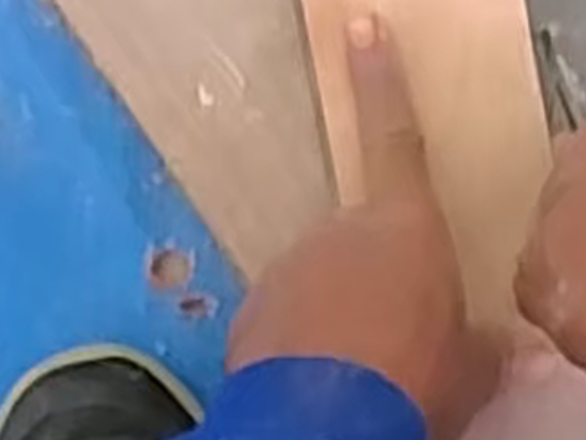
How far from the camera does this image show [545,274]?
42.8cm

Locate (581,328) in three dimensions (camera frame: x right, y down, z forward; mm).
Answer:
(85, 32, 405)

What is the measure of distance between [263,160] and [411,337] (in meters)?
0.134

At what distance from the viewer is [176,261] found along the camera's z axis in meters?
0.570

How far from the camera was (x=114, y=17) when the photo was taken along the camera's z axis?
54.7 cm

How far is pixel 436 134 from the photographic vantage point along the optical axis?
52.1 cm

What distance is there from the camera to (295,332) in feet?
1.468

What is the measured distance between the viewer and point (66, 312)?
0.581m

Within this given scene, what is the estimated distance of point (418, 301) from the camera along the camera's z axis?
0.445m

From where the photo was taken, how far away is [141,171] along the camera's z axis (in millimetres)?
568

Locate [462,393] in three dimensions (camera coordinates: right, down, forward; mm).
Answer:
(56, 57, 458)

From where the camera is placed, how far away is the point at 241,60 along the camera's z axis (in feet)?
1.788

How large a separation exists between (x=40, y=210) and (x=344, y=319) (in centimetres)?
18.1

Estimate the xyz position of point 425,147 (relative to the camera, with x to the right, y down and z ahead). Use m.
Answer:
(0.050, -0.027, 0.520)
